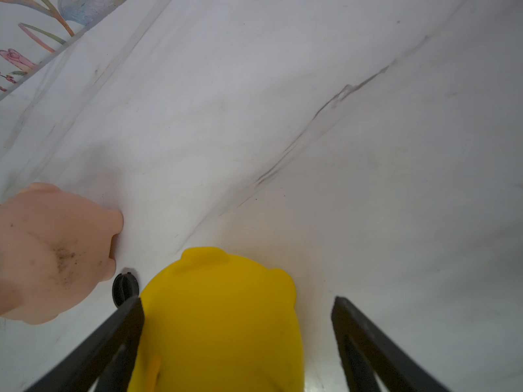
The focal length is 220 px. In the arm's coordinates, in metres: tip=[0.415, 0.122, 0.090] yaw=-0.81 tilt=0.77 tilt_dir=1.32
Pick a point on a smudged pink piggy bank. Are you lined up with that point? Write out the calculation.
Smudged pink piggy bank: at (39, 262)
Going straight down, the gripper lands at: (284, 278)
Error right in the picture ~ -0.184 m
Error up in the picture ~ 0.005 m
Picture right, in the arm's axes = (cos(yaw), sin(yaw)) = (cos(-0.81), sin(-0.81)) = (0.689, -0.724)
Picture up, in the arm's axes = (-sin(yaw), cos(yaw)) = (0.724, 0.689)
Move = error right * picture right + error up * picture up = -0.184 * (0.689, -0.724) + 0.005 * (0.724, 0.689) = (-0.123, 0.137) m
Target = tip + move = (0.415, 0.122) + (-0.123, 0.137) = (0.292, 0.259) m
Distance to move = sqrt((-0.123)**2 + 0.137**2) = 0.184 m
Lined up (within 0.02 m)? 0.184 >= 0.02, so no
